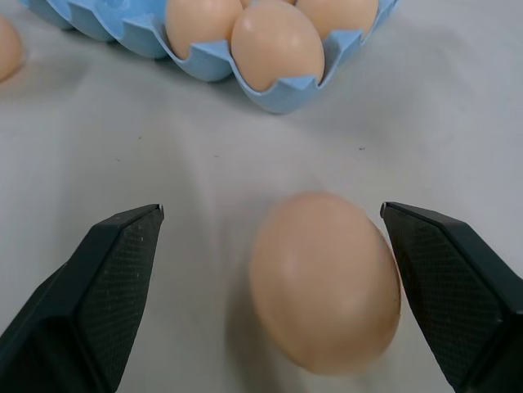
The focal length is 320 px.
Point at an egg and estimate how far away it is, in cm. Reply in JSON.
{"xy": [324, 277], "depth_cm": 7.8}
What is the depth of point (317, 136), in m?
0.161
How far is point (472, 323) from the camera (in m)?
0.063
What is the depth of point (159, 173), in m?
0.147
